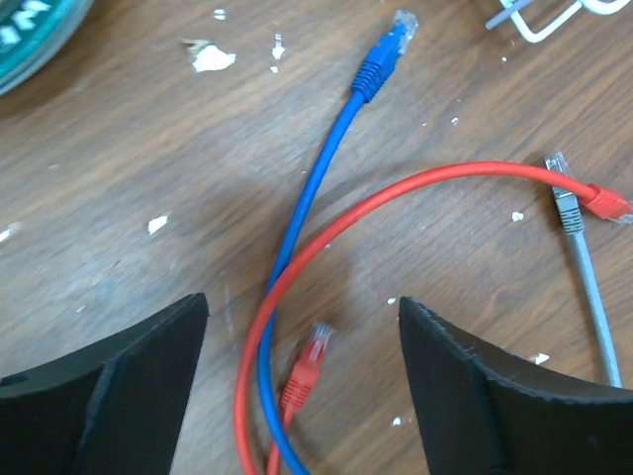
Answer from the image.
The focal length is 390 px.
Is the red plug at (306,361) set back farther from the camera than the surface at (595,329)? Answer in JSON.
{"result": false}

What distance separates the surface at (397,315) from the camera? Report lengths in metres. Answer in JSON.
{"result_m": 0.202}

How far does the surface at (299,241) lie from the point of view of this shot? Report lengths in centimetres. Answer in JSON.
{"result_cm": 18.9}

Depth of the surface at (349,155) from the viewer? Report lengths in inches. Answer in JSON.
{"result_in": 7.4}

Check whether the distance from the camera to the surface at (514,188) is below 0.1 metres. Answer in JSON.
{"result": false}

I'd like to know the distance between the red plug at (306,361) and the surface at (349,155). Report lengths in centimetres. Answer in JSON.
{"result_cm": 10.3}

